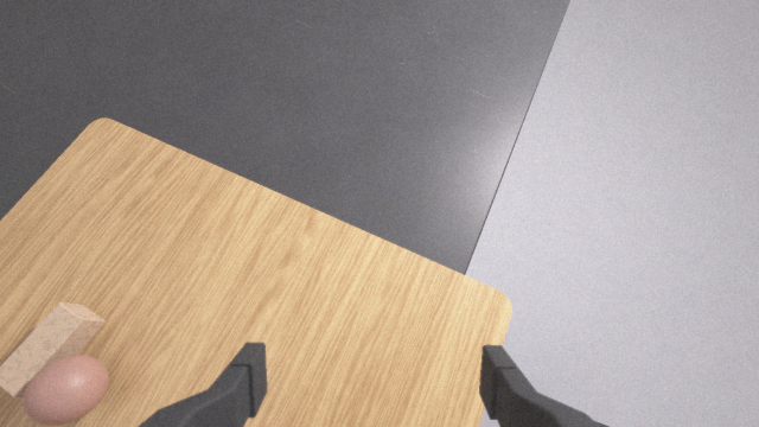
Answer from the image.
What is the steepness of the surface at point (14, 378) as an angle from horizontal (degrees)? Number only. 0
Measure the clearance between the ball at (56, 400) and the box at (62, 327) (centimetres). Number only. 0.4
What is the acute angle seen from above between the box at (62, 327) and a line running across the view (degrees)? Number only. 59
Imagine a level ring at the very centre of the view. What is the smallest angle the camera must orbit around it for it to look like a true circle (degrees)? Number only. 20
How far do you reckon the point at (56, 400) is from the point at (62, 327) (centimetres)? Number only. 5.3
